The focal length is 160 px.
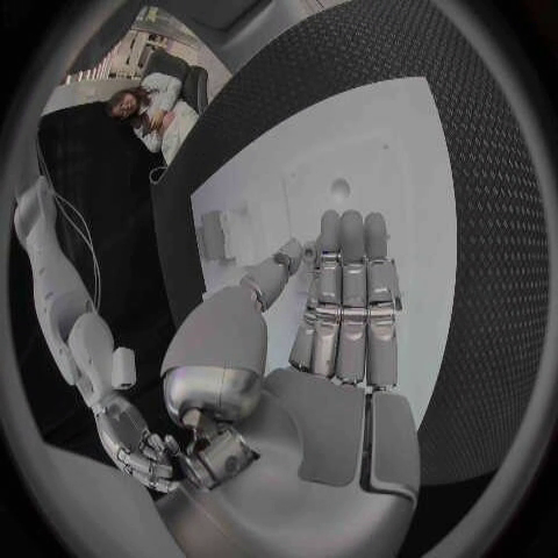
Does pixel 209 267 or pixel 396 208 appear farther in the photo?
pixel 209 267

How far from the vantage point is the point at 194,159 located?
24.5cm

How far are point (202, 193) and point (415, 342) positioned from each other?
13.17 inches

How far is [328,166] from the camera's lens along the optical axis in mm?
128

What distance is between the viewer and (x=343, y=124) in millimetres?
111

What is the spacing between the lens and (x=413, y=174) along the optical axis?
90 mm

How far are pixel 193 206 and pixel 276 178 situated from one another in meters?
0.19

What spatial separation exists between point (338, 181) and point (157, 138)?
1292 millimetres

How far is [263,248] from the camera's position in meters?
0.19

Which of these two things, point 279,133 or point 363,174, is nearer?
point 363,174

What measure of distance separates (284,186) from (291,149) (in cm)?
3.3

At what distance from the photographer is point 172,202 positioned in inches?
12.77

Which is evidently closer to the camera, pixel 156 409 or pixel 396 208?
pixel 396 208

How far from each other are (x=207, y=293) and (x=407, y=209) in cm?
31.5

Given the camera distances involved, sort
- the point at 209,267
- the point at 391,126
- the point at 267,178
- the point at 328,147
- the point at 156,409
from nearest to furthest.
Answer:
the point at 391,126, the point at 328,147, the point at 267,178, the point at 209,267, the point at 156,409

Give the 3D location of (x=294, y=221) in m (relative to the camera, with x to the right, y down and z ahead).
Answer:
(0.013, -0.047, 0.158)

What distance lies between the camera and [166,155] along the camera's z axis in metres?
0.80

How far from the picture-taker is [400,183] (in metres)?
0.10

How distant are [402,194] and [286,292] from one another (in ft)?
0.48

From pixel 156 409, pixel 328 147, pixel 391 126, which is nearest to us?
pixel 391 126

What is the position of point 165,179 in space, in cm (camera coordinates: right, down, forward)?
(-31.8, -21.7, 33.1)

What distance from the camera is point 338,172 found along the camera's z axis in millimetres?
124

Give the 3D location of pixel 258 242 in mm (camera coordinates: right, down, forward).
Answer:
(-28, -34, 184)
